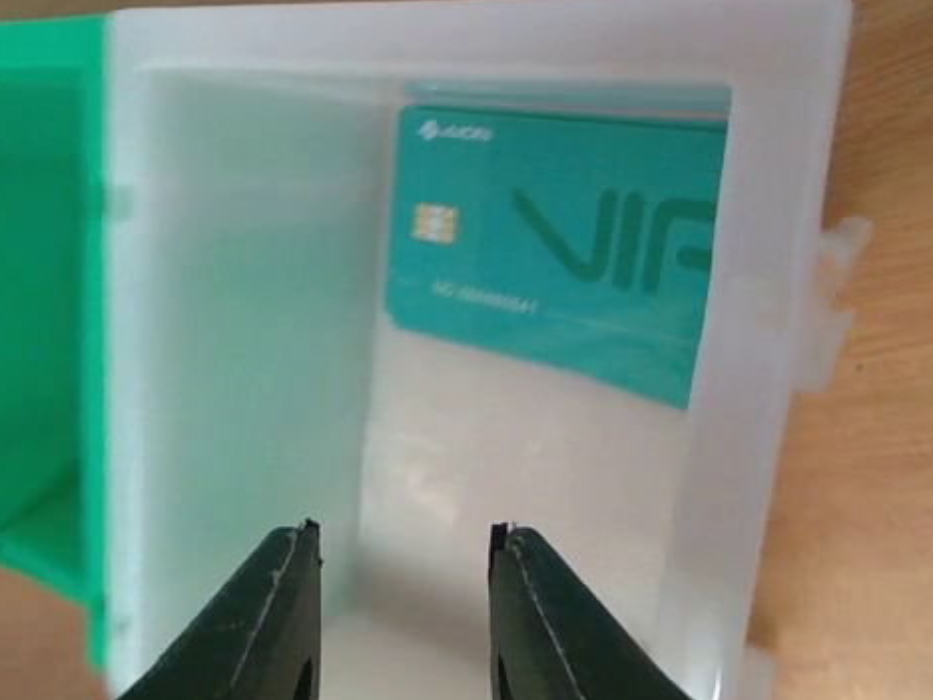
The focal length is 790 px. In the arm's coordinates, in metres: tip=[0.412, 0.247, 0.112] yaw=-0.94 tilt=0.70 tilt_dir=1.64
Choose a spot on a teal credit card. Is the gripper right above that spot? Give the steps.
Teal credit card: at (555, 248)
Going straight down, the gripper lands at: (658, 408)
Offset right in the image ~ -0.020 m
Offset up in the image ~ 0.036 m
Image right, in the arm's axes = (cos(yaw), sin(yaw)) = (cos(-0.94), sin(-0.94)) = (0.590, -0.808)
Image up, in the arm's axes = (-sin(yaw), cos(yaw)) = (0.808, 0.590)
Move = offset right * image right + offset up * image up = -0.020 * (0.590, -0.808) + 0.036 * (0.808, 0.590) = (0.017, 0.037) m
Goal = tip + move = (0.412, 0.247) + (0.017, 0.037) = (0.429, 0.284) m
Distance to move = sqrt(0.017**2 + 0.037**2) = 0.041 m
Lined up (within 0.02 m)? 0.041 >= 0.02, so no
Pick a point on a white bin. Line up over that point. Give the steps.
White bin: at (246, 338)
Going straight down, the gripper lands at: (658, 408)
Offset right in the image ~ -0.072 m
Offset up in the image ~ 0.017 m
Image right, in the arm's axes = (cos(yaw), sin(yaw)) = (cos(-0.94), sin(-0.94)) = (0.590, -0.808)
Image up, in the arm's axes = (-sin(yaw), cos(yaw)) = (0.808, 0.590)
Move = offset right * image right + offset up * image up = -0.072 * (0.590, -0.808) + 0.017 * (0.808, 0.590) = (-0.029, 0.068) m
Goal = tip + move = (0.412, 0.247) + (-0.029, 0.068) = (0.383, 0.315) m
Distance to move = sqrt((-0.029)**2 + 0.068**2) = 0.074 m
Lined up already (within 0.02 m)? 0.074 >= 0.02, so no
